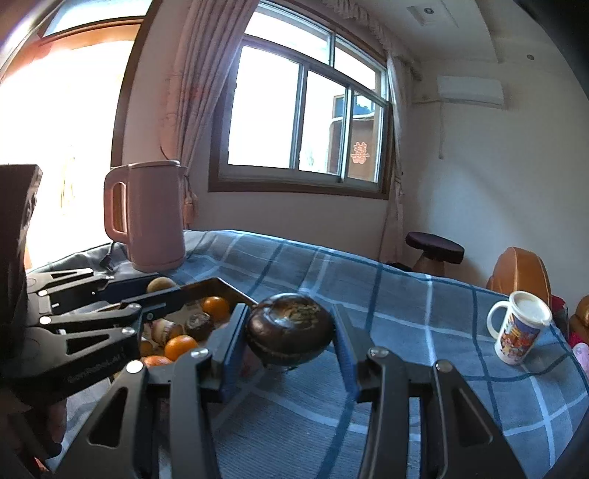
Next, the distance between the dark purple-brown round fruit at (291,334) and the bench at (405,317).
About 31.6 cm apart.
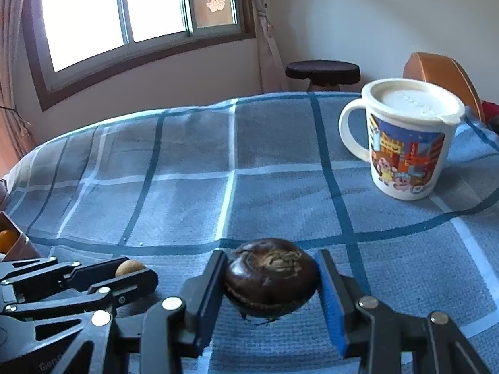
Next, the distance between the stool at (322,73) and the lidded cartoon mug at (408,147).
About 179.3 cm apart.
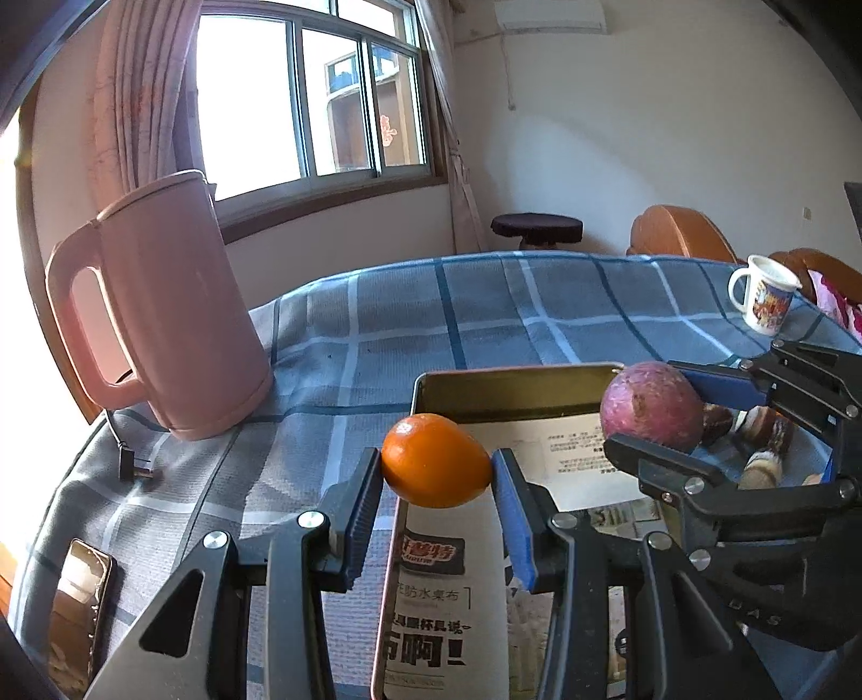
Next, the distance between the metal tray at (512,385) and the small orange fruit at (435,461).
About 13.2 cm apart.
